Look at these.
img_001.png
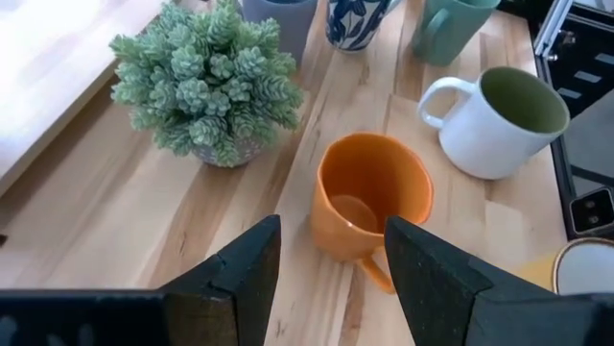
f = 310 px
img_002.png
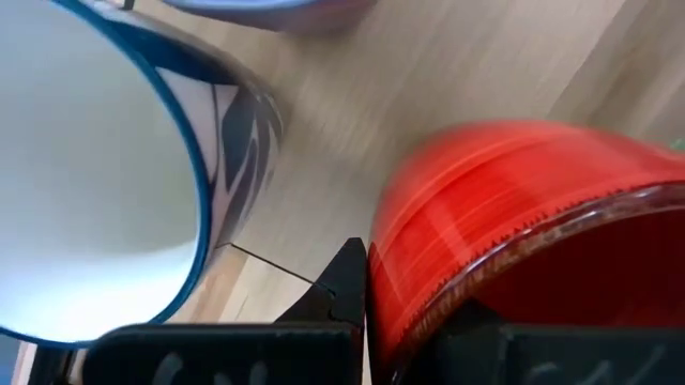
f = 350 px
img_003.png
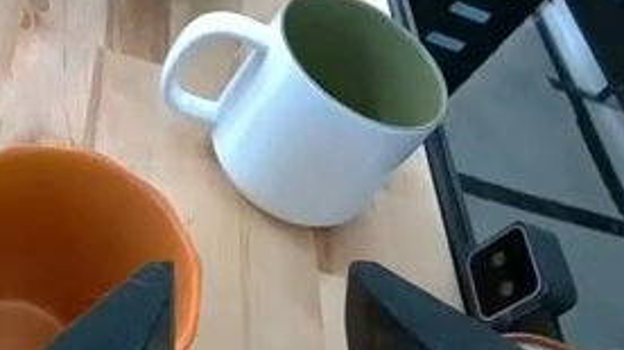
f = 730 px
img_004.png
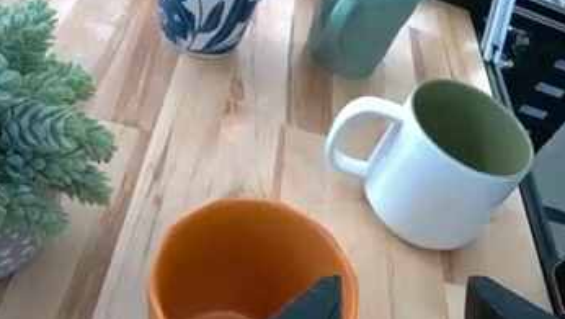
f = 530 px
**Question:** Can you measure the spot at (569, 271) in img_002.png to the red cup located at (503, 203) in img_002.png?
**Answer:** Roughly 6.6 cm.

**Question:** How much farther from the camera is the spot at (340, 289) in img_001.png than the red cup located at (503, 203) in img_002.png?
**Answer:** 20.9 cm.

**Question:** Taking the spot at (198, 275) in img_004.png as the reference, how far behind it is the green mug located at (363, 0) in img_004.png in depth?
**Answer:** Roughly 17.1 cm.

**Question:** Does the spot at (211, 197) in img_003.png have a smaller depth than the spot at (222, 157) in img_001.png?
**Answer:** No.

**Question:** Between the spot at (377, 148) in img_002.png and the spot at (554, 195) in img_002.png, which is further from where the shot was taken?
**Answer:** The spot at (377, 148) in img_002.png.

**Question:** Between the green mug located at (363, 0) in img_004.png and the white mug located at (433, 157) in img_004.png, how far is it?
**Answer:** Roughly 17.3 cm.

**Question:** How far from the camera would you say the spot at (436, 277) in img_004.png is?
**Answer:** Roughly 36.9 cm.

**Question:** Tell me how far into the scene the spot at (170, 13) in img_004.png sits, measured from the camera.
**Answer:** Roughly 44.0 cm.

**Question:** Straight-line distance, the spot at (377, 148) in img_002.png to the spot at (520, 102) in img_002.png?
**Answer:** Roughly 7.0 cm.

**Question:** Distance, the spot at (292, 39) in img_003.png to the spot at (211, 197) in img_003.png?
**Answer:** Roughly 9.4 cm.

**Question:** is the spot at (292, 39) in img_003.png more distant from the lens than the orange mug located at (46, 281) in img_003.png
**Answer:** Yes.

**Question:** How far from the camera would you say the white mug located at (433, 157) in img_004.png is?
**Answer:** Roughly 32.9 cm.

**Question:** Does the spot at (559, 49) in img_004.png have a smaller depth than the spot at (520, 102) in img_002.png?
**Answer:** No.

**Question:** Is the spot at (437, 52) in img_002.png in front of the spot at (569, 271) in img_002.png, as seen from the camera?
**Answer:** No.

